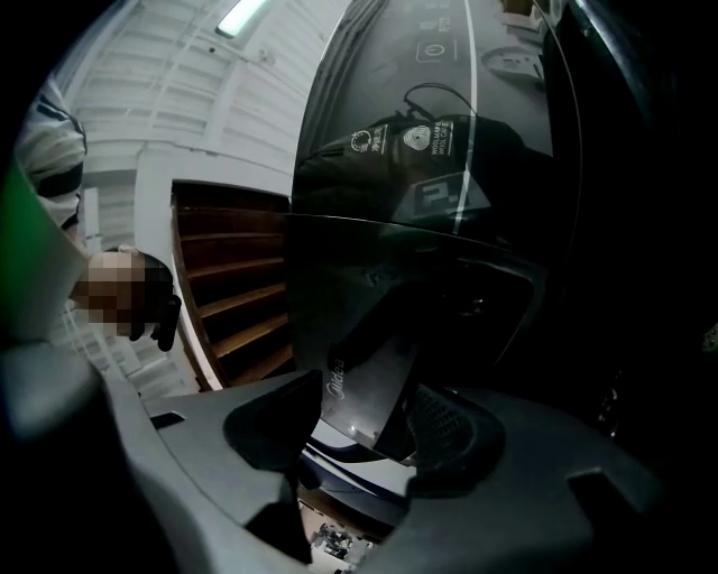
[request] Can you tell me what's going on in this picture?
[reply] A wide-angle gripper camera looks at a glossy dark Midea appliance, with brown wooden steps and a person with a blurred face off to the left.
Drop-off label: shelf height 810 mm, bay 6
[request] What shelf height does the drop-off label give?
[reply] 810 mm
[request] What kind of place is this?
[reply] Indoors, in a room with white panelling
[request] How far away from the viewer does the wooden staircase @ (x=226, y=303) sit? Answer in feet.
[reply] Roughly 3.6 ft from the viewpoint.
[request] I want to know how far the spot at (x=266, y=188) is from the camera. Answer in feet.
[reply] Its depth is about 5.0 ft.
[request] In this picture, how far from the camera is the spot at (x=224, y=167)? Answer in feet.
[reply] Its depth is about 3.5 ft.
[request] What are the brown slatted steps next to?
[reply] They are next to the glossy dark appliance.
